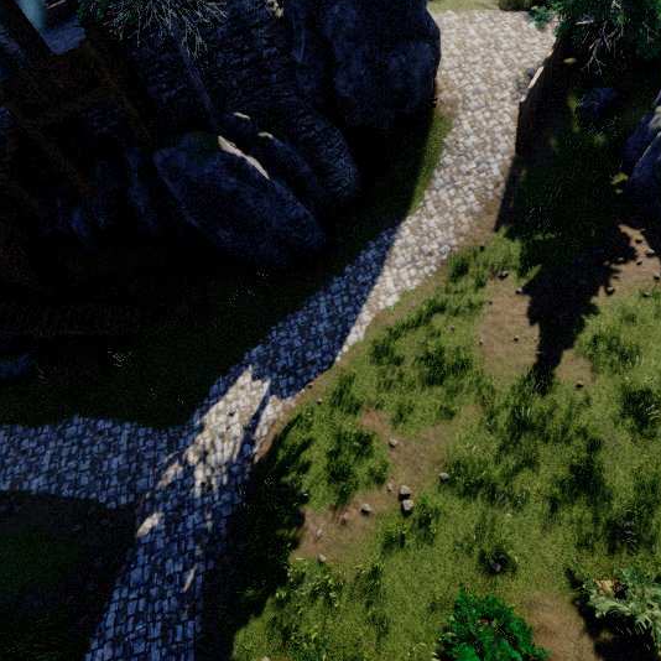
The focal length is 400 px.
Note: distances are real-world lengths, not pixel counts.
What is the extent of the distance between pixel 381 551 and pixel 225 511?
4908 mm

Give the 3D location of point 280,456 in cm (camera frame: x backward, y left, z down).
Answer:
(-1253, 160, 405)

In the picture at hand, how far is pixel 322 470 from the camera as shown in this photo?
11.8m

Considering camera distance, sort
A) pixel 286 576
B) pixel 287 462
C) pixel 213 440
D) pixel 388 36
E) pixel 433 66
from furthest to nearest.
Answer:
pixel 433 66
pixel 388 36
pixel 213 440
pixel 287 462
pixel 286 576

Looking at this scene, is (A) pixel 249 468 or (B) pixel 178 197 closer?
(A) pixel 249 468

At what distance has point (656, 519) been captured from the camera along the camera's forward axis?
28.7 feet

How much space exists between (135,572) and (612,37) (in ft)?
91.0

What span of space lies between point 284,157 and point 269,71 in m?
3.15

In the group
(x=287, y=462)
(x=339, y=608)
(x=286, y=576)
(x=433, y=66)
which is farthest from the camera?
(x=433, y=66)

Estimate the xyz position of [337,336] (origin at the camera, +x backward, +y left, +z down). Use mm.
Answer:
(-14711, -261, 249)

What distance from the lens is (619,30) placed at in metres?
17.6

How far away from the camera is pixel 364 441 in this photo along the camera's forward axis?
12023 mm

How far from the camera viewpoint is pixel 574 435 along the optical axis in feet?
33.8

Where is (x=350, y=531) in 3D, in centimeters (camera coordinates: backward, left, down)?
(-1062, -56, 553)

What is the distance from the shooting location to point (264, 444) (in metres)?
12.9

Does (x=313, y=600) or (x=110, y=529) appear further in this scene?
(x=110, y=529)

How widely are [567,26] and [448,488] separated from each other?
17286mm

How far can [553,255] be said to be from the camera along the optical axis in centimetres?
1377

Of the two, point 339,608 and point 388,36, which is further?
point 388,36

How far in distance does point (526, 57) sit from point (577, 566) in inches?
797

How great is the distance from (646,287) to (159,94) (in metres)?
18.3

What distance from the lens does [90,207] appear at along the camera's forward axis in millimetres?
16770

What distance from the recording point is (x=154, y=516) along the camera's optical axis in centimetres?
1255
